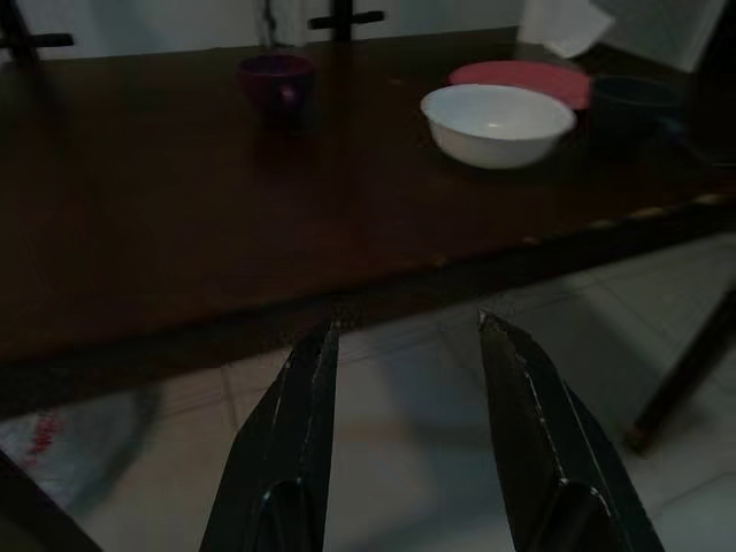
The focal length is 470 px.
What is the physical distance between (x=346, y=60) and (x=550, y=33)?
0.39m

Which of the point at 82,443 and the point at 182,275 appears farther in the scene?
the point at 82,443

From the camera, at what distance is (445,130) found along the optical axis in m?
0.43

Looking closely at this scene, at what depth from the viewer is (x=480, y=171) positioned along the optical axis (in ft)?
1.51

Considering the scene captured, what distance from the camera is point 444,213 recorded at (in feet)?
1.32

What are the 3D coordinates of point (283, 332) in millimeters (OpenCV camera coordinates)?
(-62, 41, 323)

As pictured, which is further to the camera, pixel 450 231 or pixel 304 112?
pixel 304 112

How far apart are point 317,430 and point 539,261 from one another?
33.5 centimetres

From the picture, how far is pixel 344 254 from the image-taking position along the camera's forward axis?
35.4 cm

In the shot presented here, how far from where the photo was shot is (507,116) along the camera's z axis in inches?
20.14

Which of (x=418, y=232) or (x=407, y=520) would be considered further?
(x=407, y=520)

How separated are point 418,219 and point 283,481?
13.46 inches

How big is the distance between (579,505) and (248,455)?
0.05 metres

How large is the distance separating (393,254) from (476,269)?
0.212 ft

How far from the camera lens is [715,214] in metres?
0.43

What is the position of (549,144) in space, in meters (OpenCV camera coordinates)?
(0.168, -0.123, 0.447)

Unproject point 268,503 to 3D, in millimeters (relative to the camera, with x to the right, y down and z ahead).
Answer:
(-14, 31, 63)

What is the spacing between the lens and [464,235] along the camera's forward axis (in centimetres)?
37.7

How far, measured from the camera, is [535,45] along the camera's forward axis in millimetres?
892

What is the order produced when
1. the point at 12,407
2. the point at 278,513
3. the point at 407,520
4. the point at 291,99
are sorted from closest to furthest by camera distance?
the point at 278,513
the point at 12,407
the point at 291,99
the point at 407,520

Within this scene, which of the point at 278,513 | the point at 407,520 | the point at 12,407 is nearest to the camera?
the point at 278,513

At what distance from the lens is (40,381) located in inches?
11.30

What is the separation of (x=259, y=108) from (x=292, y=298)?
0.964ft
